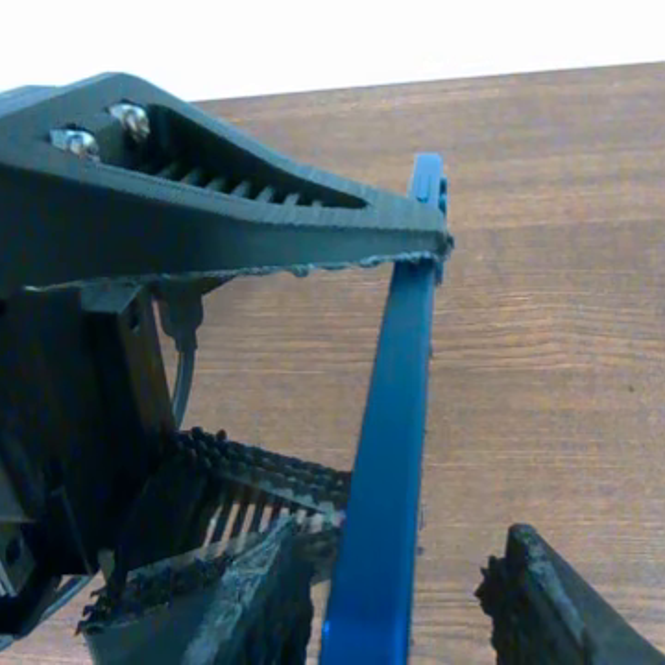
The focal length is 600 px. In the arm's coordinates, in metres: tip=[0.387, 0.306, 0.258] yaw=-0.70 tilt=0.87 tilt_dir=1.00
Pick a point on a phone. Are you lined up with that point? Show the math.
Phone: pixel (392, 425)
Where the gripper would land if it went straight down: (403, 550)
Error right in the image ~ -0.001 m
Error up in the image ~ 0.018 m
Image right, in the arm's axes = (cos(yaw), sin(yaw)) = (cos(-0.70), sin(-0.70)) = (0.765, -0.644)
Image up, in the arm's axes = (-sin(yaw), cos(yaw)) = (0.644, 0.765)
Move = error right * image right + error up * image up = -0.001 * (0.765, -0.644) + 0.018 * (0.644, 0.765) = (0.011, 0.014) m
New position = tip + move = (0.387, 0.306) + (0.011, 0.014) = (0.398, 0.320) m
Distance to move = sqrt(0.011**2 + 0.014**2) = 0.018 m
Lined up (within 0.02 m)? 0.018 < 0.02, so yes
